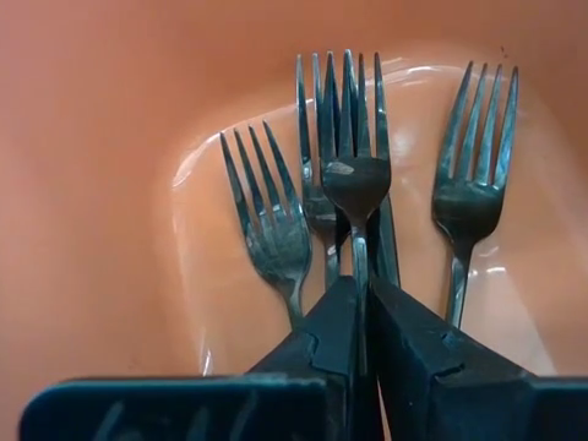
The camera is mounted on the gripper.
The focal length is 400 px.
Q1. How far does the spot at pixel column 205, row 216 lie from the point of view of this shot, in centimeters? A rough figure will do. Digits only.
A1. 16

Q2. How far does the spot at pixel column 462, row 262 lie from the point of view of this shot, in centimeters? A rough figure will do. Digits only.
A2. 13

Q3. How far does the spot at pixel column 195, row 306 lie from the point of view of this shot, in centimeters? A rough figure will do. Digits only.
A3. 14

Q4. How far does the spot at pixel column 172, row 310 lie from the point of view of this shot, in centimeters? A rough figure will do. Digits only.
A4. 14

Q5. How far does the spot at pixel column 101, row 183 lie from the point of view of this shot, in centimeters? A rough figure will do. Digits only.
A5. 13

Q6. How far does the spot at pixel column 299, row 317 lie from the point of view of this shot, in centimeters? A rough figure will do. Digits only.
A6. 14

